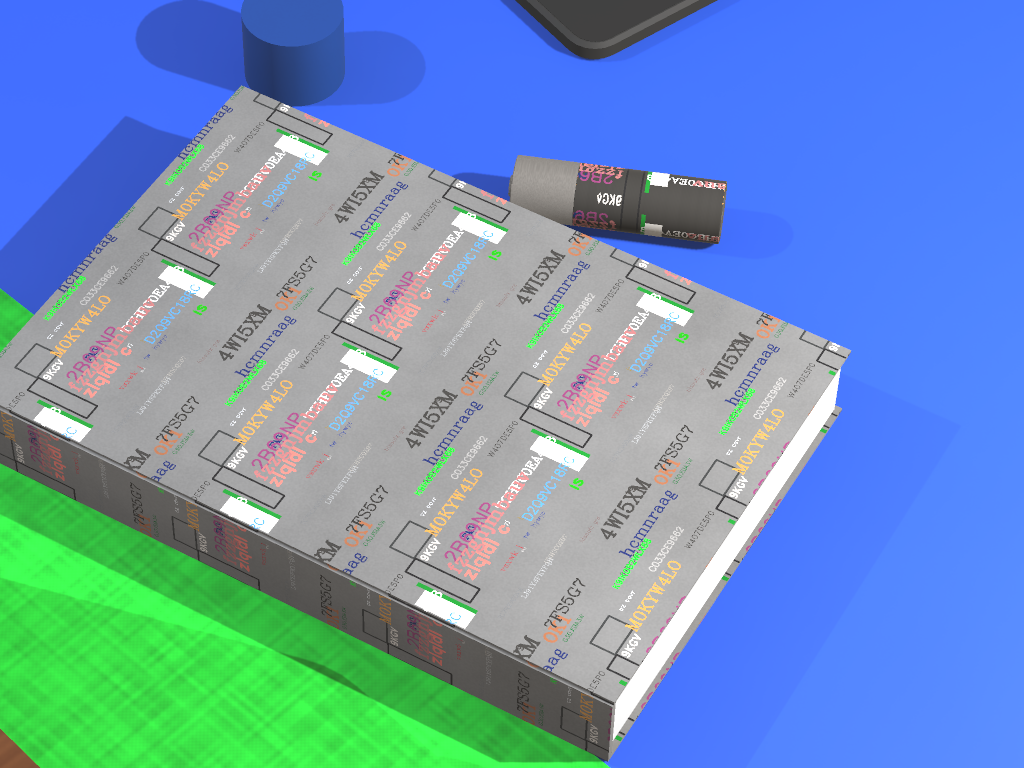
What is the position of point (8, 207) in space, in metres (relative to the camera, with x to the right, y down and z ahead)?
(-0.167, -0.059, 1.068)

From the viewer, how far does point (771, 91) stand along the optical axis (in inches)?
43.71

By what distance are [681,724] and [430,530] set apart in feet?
0.305

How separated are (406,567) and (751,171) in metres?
0.224

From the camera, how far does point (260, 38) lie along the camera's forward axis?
1081 millimetres

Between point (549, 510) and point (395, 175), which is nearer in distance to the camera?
point (549, 510)

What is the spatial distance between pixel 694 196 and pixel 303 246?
0.429 feet

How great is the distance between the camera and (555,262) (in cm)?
101.6

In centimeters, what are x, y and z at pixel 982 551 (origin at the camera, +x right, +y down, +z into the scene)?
(14.4, 5.1, 98.4)

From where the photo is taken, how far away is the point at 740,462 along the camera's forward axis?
965mm

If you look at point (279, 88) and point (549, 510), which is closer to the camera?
point (549, 510)

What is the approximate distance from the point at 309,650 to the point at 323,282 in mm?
124

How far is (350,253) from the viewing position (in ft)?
3.334

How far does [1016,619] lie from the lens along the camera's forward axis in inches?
38.10

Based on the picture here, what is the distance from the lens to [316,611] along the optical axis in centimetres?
95.8

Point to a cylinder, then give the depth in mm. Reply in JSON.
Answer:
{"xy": [294, 49], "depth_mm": 1080}

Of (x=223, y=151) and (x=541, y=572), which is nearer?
(x=541, y=572)

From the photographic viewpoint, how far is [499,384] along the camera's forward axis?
98.3cm
